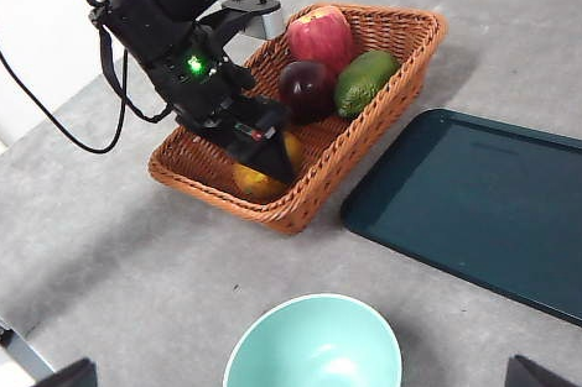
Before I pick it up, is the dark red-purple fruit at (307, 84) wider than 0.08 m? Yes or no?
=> no
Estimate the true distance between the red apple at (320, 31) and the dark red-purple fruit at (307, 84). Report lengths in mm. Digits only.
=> 68
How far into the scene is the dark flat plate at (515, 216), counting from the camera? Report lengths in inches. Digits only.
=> 17.7
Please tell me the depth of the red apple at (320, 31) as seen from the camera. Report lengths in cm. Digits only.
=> 57.8
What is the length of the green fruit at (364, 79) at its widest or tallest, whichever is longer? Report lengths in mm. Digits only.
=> 74
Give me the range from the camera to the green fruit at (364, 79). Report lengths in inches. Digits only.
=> 21.0
